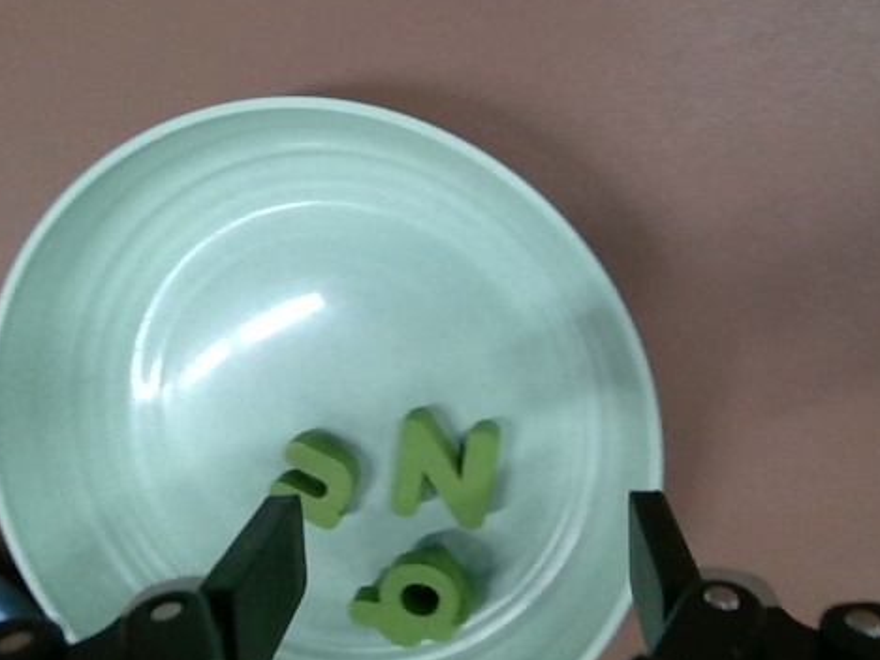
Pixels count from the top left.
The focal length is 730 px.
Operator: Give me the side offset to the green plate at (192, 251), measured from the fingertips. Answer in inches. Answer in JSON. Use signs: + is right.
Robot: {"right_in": -3}
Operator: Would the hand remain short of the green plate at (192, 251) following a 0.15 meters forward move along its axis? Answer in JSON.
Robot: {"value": false}
